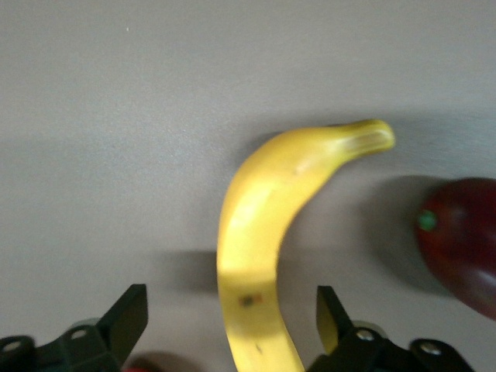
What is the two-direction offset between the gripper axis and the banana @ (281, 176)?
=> Right by 2.6 centimetres, up by 7.0 centimetres.
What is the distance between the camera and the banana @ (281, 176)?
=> 14.7 centimetres.
